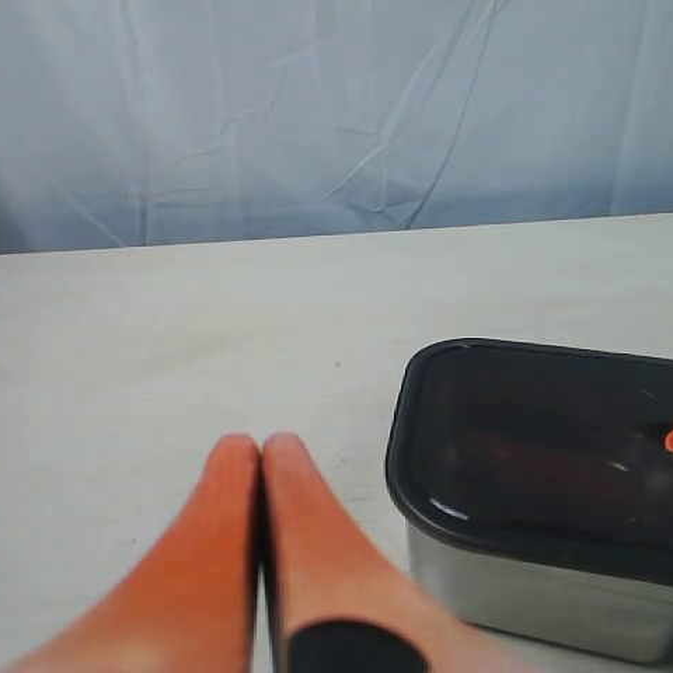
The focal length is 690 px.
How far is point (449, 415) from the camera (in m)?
0.322
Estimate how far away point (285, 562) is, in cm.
7.9
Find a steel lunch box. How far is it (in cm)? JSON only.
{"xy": [534, 596], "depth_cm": 28.9}
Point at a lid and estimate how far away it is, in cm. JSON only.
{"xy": [534, 386], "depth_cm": 33.5}
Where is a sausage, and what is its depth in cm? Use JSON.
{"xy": [548, 470], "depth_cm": 28.6}
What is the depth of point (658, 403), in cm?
32.0
